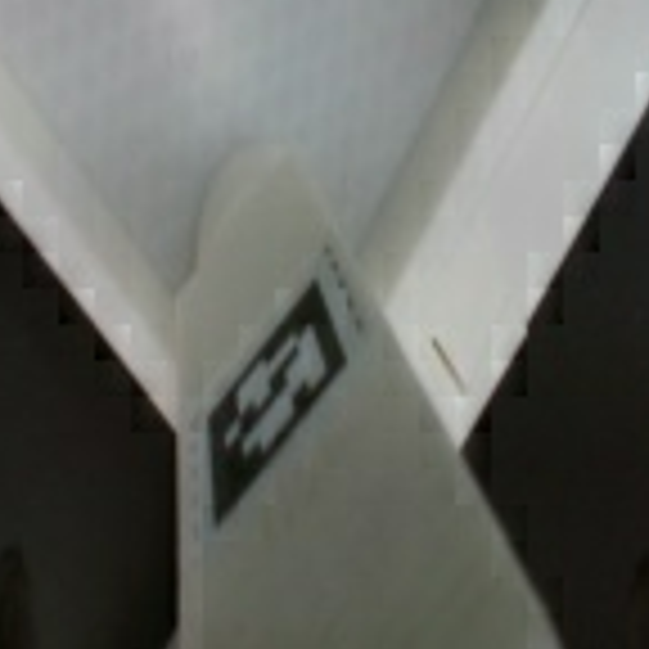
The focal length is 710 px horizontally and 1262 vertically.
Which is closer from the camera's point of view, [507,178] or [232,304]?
[232,304]

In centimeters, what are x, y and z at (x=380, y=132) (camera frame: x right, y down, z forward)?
(1.4, -2.7, 17.6)

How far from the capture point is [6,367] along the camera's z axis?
0.170 meters

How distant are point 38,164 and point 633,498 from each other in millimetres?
171

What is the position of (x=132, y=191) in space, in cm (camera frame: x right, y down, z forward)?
(-4.5, -1.8, 16.6)

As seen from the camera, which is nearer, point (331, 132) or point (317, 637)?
point (317, 637)

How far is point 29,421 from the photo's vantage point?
0.571 ft

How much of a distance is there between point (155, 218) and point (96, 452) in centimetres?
3.8

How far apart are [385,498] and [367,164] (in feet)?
0.356

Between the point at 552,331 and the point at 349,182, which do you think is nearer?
the point at 349,182

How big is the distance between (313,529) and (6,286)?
0.385 feet

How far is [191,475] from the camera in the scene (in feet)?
0.309

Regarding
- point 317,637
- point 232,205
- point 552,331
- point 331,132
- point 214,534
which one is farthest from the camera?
point 552,331

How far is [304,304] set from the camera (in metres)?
0.105

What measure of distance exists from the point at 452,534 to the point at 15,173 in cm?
10.2

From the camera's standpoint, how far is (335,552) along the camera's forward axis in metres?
0.073

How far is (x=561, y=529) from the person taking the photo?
0.211 m

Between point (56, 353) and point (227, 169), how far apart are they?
50 millimetres

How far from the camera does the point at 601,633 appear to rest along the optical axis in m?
0.221

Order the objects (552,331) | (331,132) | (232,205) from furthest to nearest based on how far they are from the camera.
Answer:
(552,331), (331,132), (232,205)

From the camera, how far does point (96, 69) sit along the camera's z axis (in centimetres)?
15.9

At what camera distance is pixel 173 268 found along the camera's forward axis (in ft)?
0.560

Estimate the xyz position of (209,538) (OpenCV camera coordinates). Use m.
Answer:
(-0.014, 0.015, 0.089)
